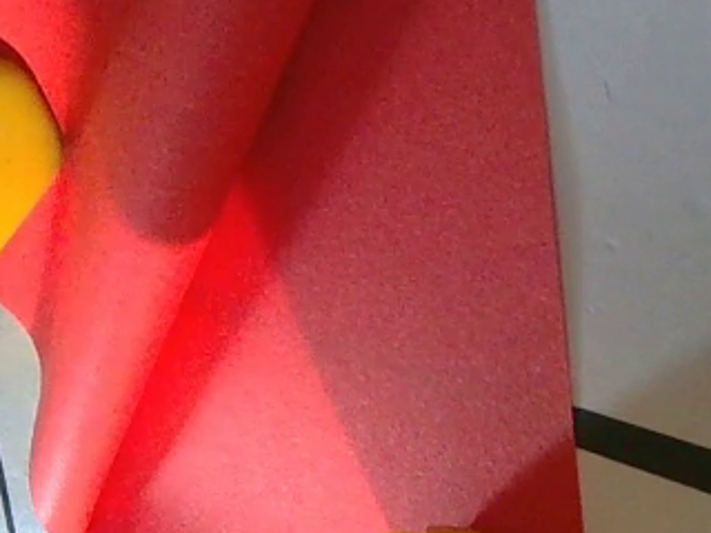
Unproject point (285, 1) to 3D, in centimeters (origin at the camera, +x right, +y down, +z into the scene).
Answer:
(-0.6, -2.4, 8.0)

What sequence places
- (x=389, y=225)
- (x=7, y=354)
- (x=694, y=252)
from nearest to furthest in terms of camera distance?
(x=694, y=252) < (x=389, y=225) < (x=7, y=354)

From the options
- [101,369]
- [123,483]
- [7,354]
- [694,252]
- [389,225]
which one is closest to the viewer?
[694,252]

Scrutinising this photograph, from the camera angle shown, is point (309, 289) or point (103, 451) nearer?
point (309, 289)

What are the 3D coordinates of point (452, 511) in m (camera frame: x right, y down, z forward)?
(0.010, 0.025, 0.090)

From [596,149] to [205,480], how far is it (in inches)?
3.02

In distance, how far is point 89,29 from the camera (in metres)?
0.097

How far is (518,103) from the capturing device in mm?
72

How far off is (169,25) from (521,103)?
0.035 metres

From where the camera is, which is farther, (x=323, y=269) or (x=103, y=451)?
(x=103, y=451)

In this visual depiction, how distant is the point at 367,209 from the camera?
86mm

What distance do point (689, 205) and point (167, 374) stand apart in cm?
7.8

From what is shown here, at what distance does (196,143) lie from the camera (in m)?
0.091

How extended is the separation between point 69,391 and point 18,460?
0.066 metres

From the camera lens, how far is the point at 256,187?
0.097 meters

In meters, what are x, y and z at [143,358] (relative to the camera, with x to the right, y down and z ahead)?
(-0.027, 0.012, 0.116)

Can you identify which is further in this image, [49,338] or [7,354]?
[7,354]

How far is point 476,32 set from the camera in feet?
0.237

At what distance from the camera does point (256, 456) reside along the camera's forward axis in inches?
4.39

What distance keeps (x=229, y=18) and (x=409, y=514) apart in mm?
54

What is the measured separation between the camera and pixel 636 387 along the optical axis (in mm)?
71

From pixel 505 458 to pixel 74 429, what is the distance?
69 mm

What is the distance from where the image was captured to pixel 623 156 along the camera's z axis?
0.220 ft
